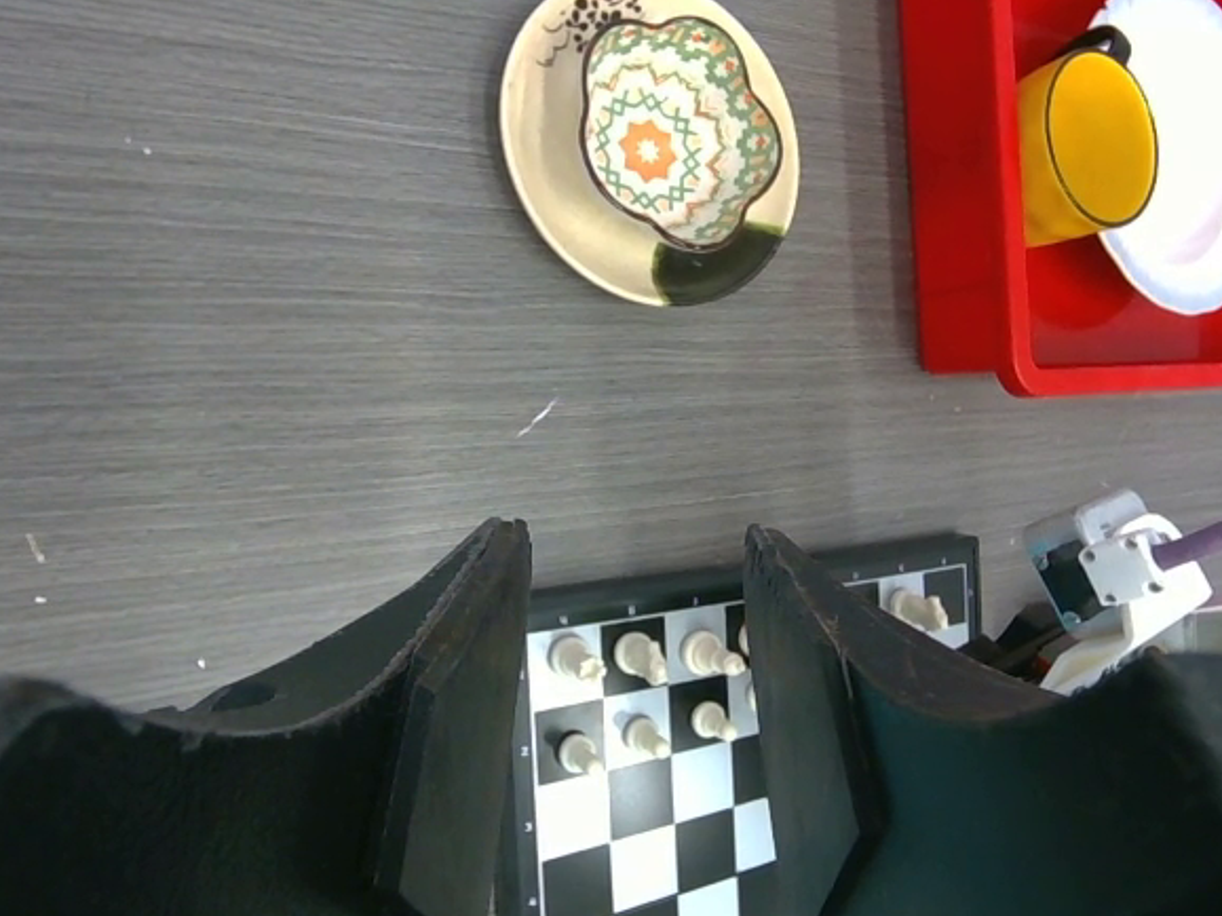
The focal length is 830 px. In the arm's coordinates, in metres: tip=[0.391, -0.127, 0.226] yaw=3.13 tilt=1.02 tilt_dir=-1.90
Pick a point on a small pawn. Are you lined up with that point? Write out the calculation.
Small pawn: pixel (708, 657)
Going straight down, the gripper lands at: (402, 519)
Gap right in the picture ≈ 0.132 m
Gap up in the picture ≈ -0.062 m
Picture right, in the arm's axes = (cos(yaw), sin(yaw)) = (cos(3.13), sin(3.13)) = (-1.000, 0.012)
Picture up, in the arm's axes = (-sin(yaw), cos(yaw)) = (-0.012, -1.000)
Move = gap right · picture right + gap up · picture up = 0.132 · (-1.000, 0.012) + (-0.062) · (-0.012, -1.000) = (-0.131, 0.064) m
Target = tip + move = (0.391, -0.127) + (-0.131, 0.064) = (0.260, -0.063) m
Length of the move = √((-0.131)² + 0.064²) = 0.146 m
Lined up (within 0.02 m)? 0.146 ≥ 0.02, so no
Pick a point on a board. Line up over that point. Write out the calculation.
Board: pixel (653, 849)
Going straight down, the gripper lands at: (402, 519)
Gap right in the picture ≈ 0.108 m
Gap up in the picture ≈ -0.147 m
Picture right, in the arm's axes = (cos(yaw), sin(yaw)) = (cos(3.13), sin(3.13)) = (-1.000, 0.012)
Picture up, in the arm's axes = (-sin(yaw), cos(yaw)) = (-0.012, -1.000)
Move = gap right · picture right + gap up · picture up = 0.108 · (-1.000, 0.012) + (-0.147) · (-0.012, -1.000) = (-0.106, 0.148) m
Target = tip + move = (0.391, -0.127) + (-0.106, 0.148) = (0.285, 0.021) m
Length of the move = √((-0.106)² + 0.148²) = 0.182 m
Already lined up (within 0.02 m)? 0.182 ≥ 0.02, so no
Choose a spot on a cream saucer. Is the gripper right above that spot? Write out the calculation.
Cream saucer: pixel (615, 247)
Going straight down, the gripper lands at: (402, 519)
Gap right in the picture ≈ 0.088 m
Gap up in the picture ≈ 0.121 m
Picture right, in the arm's axes = (cos(yaw), sin(yaw)) = (cos(3.13), sin(3.13)) = (-1.000, 0.012)
Picture up, in the arm's axes = (-sin(yaw), cos(yaw)) = (-0.012, -1.000)
Move = gap right · picture right + gap up · picture up = 0.088 · (-1.000, 0.012) + 0.121 · (-0.012, -1.000) = (-0.089, -0.120) m
Target = tip + move = (0.391, -0.127) + (-0.089, -0.120) = (0.302, -0.247) m
Length of the move = √((-0.089)² + (-0.120)²) = 0.149 m
Lined up (within 0.02 m)? 0.149 ≥ 0.02, so no
